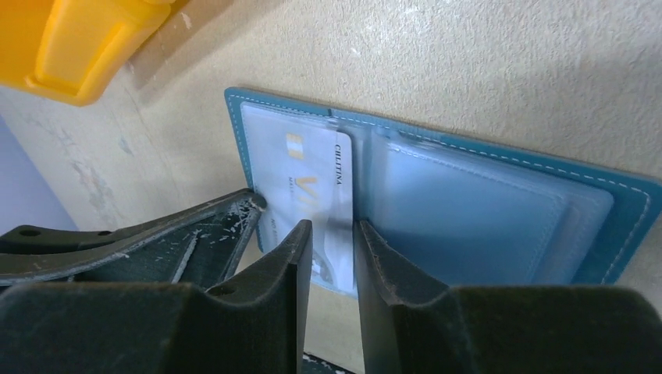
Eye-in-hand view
Operator: After going 9 cm forward, am I still short of the orange bin at pixel [69, 39]? (yes/no)
Robot: No
Operator: how far ahead along the gripper direction is the white credit card at pixel [300, 152]
Robot: 2.5 cm from the fingertips.
Operator: Quick one: fingertip distance to the card holder at pixel [502, 214]?
Robot: 6.8 cm.
Operator: Work out how far left or right the white credit card at pixel [300, 152] is from the claw.
Robot: It comes to 1.5 cm left.
Operator: Lateral offset direction of the orange bin at pixel [69, 39] relative to the TCP: left or right?
Robot: The answer is left.
